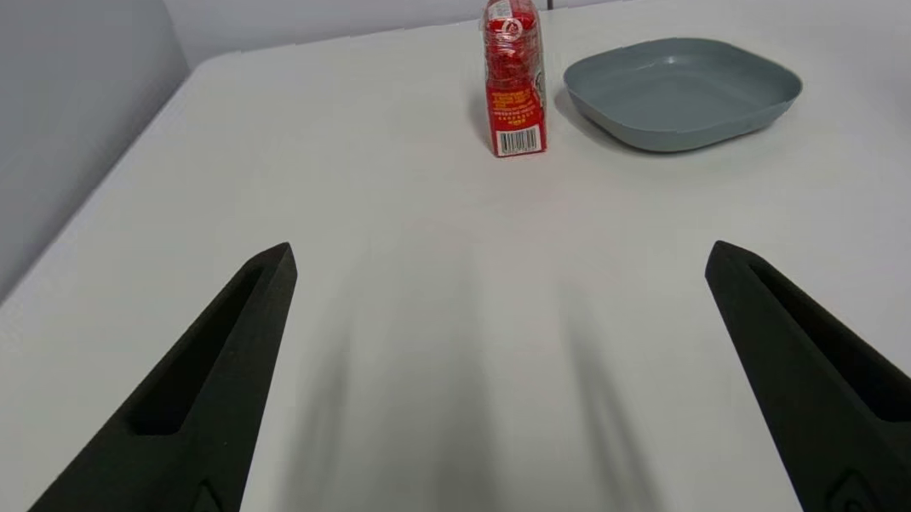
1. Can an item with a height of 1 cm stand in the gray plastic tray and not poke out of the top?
Yes.
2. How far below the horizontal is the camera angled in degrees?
Approximately 39 degrees.
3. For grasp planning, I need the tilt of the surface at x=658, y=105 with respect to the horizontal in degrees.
Approximately 2 degrees.
